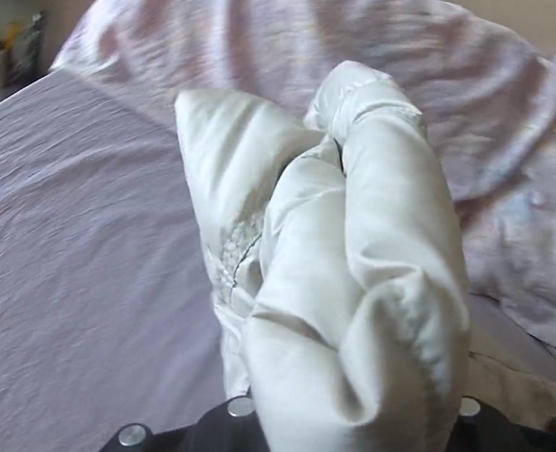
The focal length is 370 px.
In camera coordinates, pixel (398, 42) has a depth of 35.0 cm.
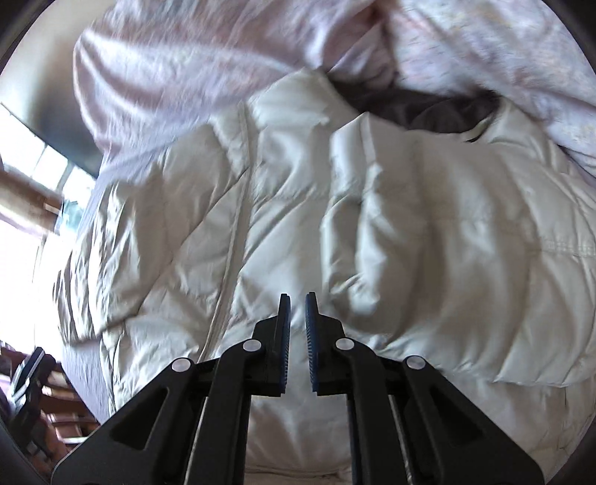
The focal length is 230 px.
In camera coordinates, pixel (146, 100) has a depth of 23.3 cm.
